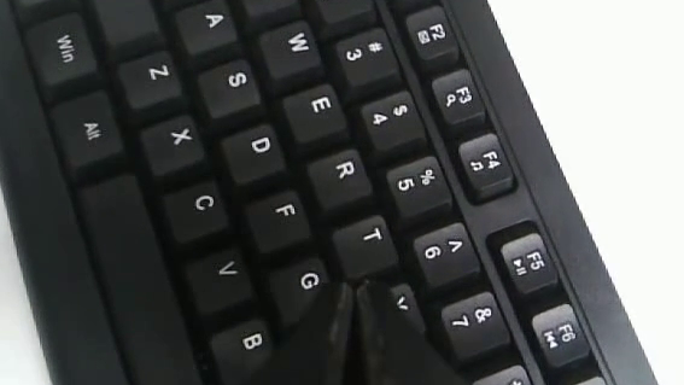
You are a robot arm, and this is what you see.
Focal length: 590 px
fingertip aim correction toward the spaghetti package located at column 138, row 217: no spaghetti package in view
